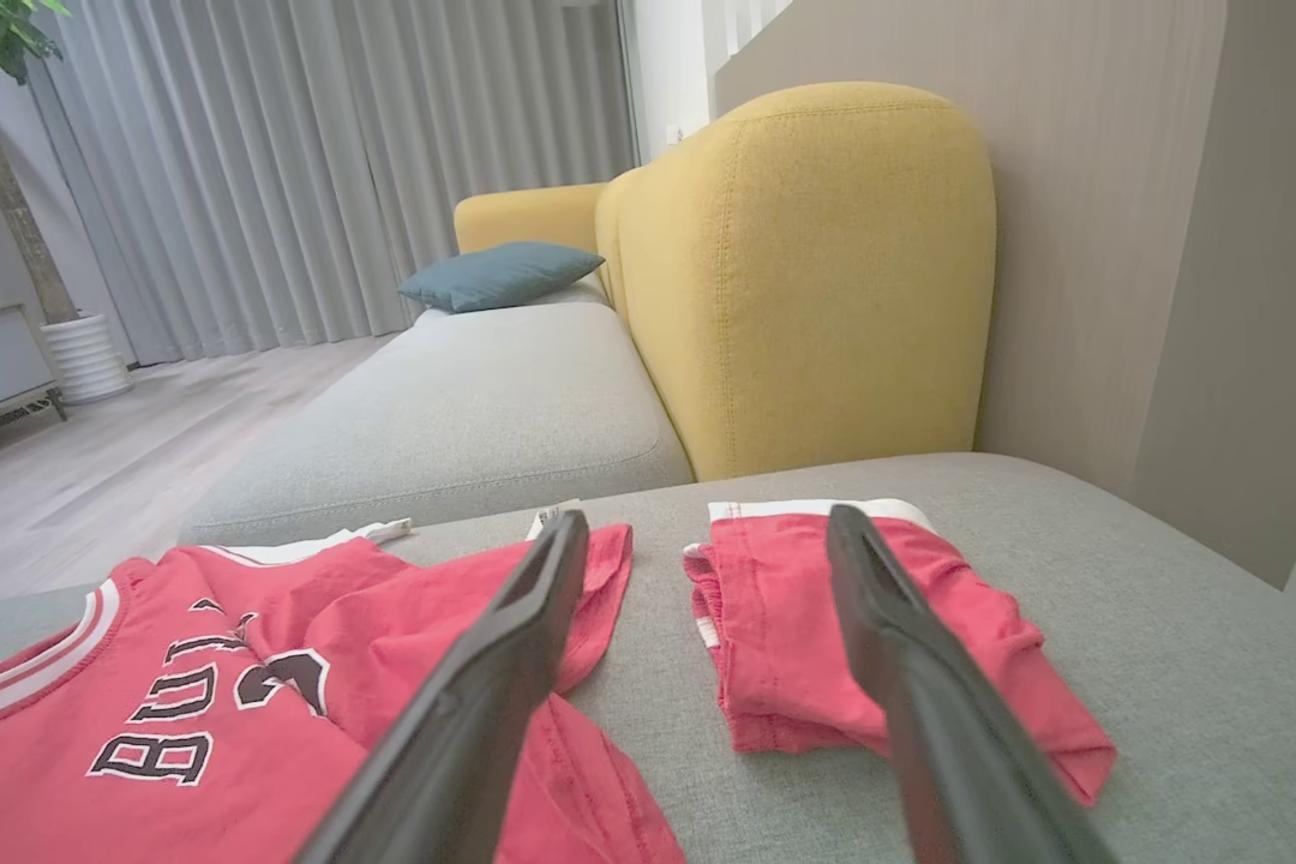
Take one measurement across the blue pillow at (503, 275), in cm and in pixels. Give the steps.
Real span: about 52.0 cm
Edges: (413, 298), (592, 254)
Apparent span = sqrt((592 - 413)^2 + (298 - 254)^2) = 184 px
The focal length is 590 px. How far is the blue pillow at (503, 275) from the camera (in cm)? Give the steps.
Depth = focal length * real span / apparent span = 590 * 52.0 / 184 = 166.7 cm
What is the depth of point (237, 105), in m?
2.888
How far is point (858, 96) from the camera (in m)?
0.520
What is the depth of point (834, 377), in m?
0.576
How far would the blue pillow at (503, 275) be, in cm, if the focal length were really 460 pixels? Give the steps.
Depth = focal length * real span / apparent span = 460 * 52.0 / 184 = 130.0 cm
